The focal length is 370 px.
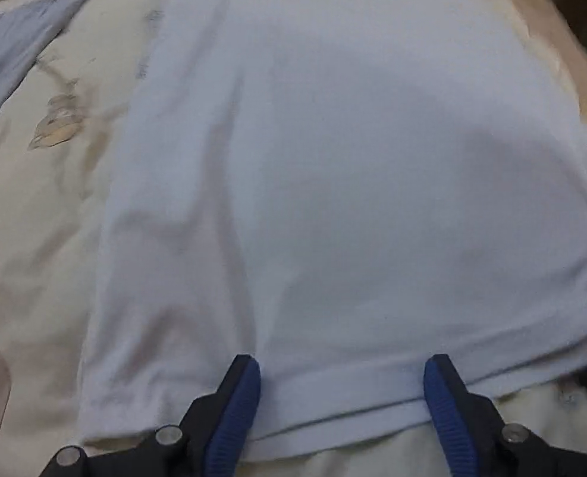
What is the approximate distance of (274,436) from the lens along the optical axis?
10.1 cm

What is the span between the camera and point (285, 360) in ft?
0.373

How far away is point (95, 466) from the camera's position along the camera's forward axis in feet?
0.211

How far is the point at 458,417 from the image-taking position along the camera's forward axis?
7.6 centimetres

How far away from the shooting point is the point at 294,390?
0.355 ft

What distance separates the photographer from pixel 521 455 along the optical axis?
56mm

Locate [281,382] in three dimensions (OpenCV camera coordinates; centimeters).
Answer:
(-0.5, 4.5, 11.0)

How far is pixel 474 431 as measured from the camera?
6.9 centimetres

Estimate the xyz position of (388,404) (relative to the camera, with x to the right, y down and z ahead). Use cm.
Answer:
(2.9, 5.2, 10.5)

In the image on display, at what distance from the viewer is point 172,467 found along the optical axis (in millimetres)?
66

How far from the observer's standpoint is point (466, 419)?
74 millimetres

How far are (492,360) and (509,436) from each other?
0.054 meters

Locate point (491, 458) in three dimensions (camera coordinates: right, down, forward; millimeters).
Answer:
(42, 48, 61)
